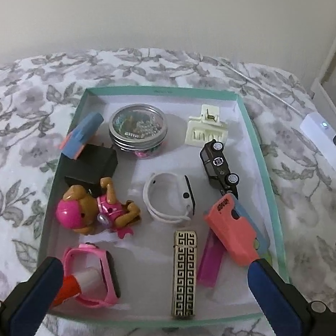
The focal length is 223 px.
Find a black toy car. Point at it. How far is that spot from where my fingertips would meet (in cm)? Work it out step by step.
Where the fingertips would meet: pixel (155, 255), depth ≈ 12.9 cm
Black toy car: pixel (218, 166), depth ≈ 22.8 cm
Ahead = object depth − fingertip depth = 22.8 − 12.9 = 9.9 cm
Right of the fingertips ≈ 6.8 cm
Down from the fingertips ≈ -6.5 cm
Total distance = √(ahead² + right² + down²) = √(9.9² + 6.8² + (-6.5)²) = 13.7 cm
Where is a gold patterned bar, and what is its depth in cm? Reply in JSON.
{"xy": [185, 275], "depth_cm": 18.7}
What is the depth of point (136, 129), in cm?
25.0
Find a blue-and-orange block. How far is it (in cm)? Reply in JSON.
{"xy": [80, 135], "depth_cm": 21.2}
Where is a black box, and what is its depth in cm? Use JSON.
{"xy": [91, 164], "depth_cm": 22.5}
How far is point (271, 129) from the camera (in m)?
0.31
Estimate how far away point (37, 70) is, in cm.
38.1
